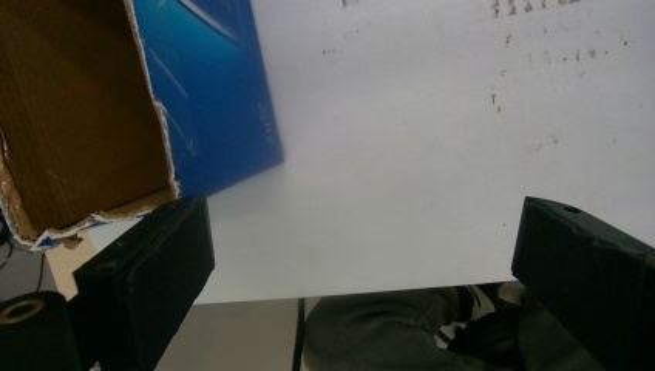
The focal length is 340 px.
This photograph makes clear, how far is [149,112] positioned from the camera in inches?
10.79

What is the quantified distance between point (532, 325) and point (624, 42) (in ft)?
1.264

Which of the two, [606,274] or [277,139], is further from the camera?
[277,139]

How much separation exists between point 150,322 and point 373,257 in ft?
0.864

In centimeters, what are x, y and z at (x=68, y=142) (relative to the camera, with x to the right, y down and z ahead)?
(-15.6, -2.6, 20.0)

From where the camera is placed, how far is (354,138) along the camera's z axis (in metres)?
0.295

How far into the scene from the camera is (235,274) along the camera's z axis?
34.1 cm

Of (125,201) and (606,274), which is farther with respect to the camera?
(125,201)

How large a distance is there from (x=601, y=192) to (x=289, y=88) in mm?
276

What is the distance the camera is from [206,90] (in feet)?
0.603

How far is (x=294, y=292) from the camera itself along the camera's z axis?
1.100 ft

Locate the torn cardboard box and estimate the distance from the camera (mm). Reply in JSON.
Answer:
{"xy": [85, 116], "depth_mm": 215}

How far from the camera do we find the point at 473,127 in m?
0.279

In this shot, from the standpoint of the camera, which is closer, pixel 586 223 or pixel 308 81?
pixel 586 223

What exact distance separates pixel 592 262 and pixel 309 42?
26.4 cm

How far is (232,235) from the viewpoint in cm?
33.2

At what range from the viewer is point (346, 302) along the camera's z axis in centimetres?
48.8

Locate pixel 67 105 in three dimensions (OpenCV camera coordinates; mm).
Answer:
(-159, -49, 203)
